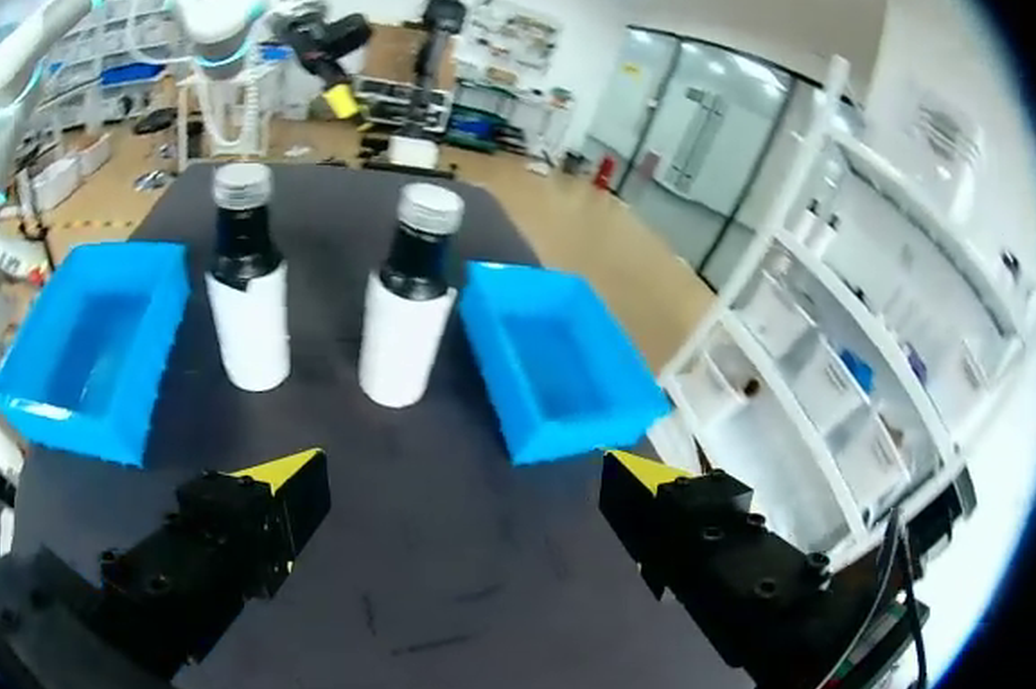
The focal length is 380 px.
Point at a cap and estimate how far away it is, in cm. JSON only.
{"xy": [428, 209], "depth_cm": 23.3}
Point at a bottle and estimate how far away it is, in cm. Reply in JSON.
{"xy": [245, 277], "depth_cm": 22.4}
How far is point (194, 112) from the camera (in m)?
2.575
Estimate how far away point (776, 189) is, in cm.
240.7
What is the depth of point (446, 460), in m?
0.322
